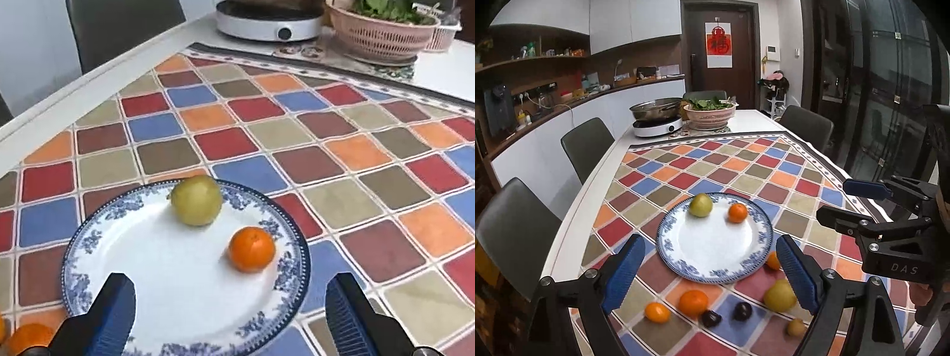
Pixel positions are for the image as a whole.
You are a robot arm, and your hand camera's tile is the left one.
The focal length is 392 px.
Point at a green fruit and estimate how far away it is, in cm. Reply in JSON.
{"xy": [196, 199], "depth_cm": 35.9}
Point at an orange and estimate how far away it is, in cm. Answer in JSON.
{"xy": [252, 249], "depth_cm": 32.3}
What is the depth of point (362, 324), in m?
0.09
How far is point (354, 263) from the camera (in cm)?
34.5
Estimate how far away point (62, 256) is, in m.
0.35
